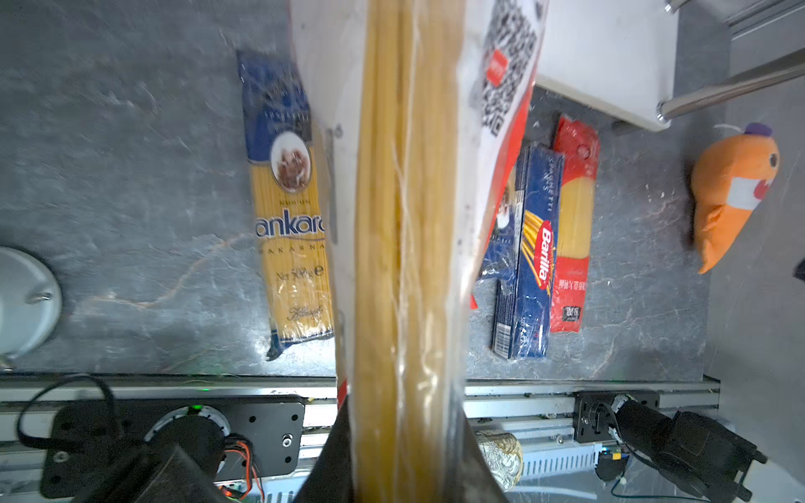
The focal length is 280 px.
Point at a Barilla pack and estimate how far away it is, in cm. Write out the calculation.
Location: (521, 330)
Edge pixels: (519, 357), (537, 144)
Apparent span = sqrt((537 - 519)^2 + (357 - 144)^2) = 214 px
Actual span ≈ 26.0 cm
Distance from the camera = focal length * actual span / apparent span = 280 * 26.0 / 214 = 34.0 cm
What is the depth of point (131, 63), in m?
0.258
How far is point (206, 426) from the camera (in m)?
0.260
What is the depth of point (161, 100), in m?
0.265
